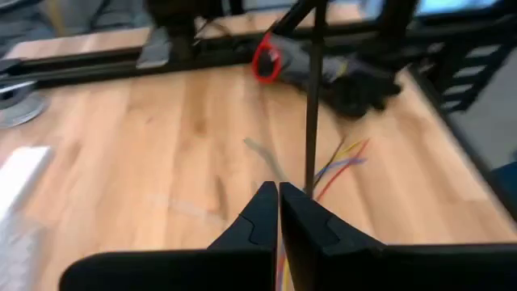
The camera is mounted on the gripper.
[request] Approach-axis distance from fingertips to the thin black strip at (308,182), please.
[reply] 18.7 cm.
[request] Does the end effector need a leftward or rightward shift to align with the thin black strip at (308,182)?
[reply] Right.
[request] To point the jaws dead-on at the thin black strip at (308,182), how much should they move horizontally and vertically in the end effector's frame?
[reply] Right: 4.7 cm and down: 9.2 cm.
